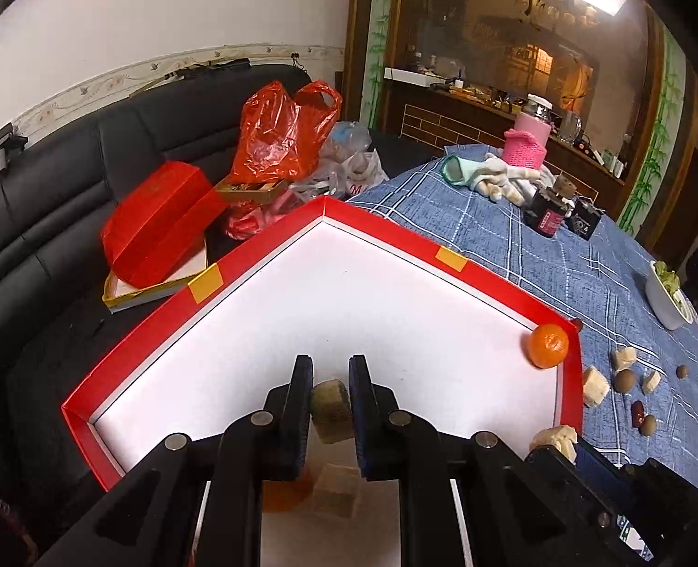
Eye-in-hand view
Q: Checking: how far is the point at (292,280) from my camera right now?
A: About 0.21 m.
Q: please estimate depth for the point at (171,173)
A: I'd estimate 0.58 m.
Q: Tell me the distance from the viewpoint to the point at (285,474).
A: Around 0.06 m.
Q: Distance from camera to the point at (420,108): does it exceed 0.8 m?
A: Yes
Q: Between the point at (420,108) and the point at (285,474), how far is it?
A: It comes to 1.41 m.
